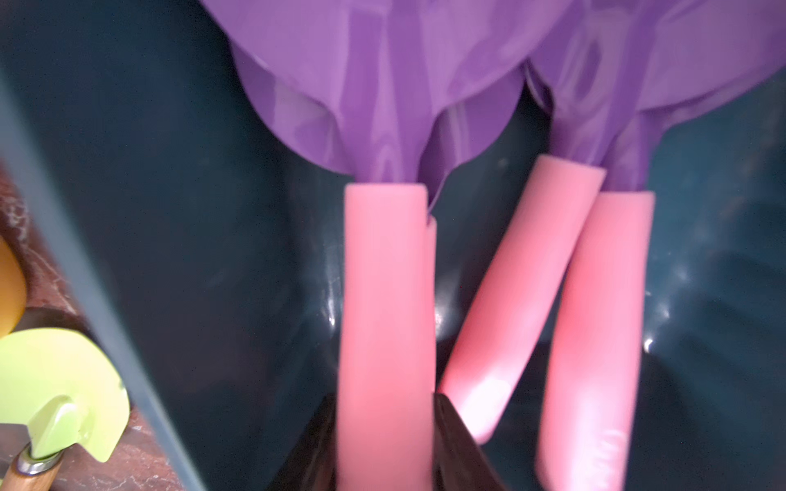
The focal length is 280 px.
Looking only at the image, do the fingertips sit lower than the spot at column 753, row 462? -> No.
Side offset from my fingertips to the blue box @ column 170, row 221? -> 4.0 cm to the left.
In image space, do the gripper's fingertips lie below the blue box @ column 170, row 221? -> Yes.
